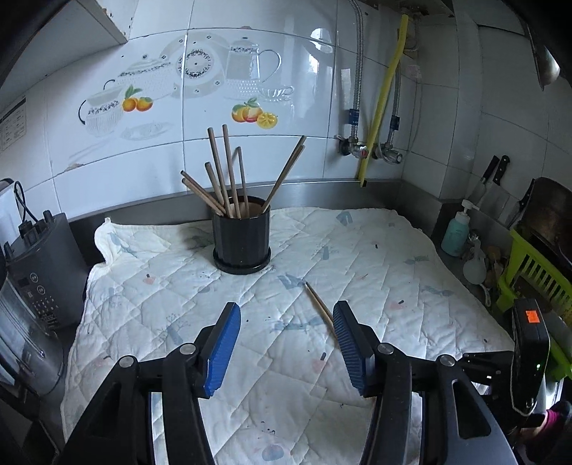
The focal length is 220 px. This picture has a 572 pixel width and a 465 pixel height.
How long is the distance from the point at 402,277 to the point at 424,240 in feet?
0.58

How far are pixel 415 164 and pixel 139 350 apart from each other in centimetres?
82.1

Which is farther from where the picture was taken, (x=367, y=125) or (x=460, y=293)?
(x=367, y=125)

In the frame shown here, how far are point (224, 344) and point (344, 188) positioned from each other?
0.53m

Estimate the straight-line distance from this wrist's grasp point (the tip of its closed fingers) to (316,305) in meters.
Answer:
0.22

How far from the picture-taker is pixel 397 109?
0.45 metres

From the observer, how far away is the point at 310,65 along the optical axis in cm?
35.9

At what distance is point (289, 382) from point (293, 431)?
0.06 metres

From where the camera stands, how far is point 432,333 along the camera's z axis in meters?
0.28

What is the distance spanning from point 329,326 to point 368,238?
11.37 inches

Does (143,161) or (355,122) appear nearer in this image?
(143,161)

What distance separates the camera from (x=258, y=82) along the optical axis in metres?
0.35

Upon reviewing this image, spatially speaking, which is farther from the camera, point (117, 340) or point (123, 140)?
point (123, 140)

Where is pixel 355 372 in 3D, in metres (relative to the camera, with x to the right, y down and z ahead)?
(0.028, 0.049, 0.074)

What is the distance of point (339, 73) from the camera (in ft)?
1.27

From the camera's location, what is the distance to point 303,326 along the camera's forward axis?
30.0 centimetres

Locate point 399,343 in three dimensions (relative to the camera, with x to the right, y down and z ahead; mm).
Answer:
(167, 139, 272)

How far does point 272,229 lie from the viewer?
1.635ft

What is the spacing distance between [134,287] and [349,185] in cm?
54.8

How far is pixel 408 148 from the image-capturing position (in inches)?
23.16

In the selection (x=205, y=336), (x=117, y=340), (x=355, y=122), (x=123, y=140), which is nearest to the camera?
(x=205, y=336)

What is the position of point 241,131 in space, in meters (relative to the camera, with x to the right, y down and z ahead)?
(-0.092, -0.240, 0.397)

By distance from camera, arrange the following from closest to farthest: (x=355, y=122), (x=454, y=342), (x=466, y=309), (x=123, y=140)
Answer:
(x=454, y=342) → (x=123, y=140) → (x=466, y=309) → (x=355, y=122)

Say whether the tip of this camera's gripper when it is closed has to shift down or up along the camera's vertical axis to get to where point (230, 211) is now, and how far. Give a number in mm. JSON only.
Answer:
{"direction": "up", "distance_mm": 92}

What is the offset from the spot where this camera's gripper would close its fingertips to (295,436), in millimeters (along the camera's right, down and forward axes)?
(10, 164, 39)

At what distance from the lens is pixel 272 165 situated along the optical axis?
1.534ft

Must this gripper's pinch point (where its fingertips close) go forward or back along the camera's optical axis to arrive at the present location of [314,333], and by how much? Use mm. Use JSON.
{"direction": "forward", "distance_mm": 161}
